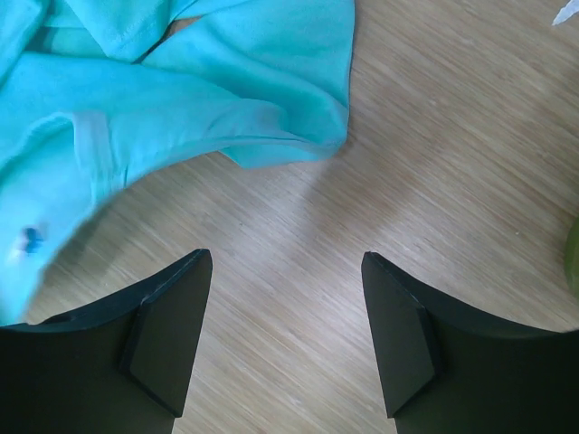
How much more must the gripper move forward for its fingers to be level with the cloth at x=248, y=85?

13.9 cm

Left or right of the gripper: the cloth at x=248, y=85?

left

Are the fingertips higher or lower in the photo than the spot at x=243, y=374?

higher

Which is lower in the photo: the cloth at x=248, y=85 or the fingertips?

the fingertips

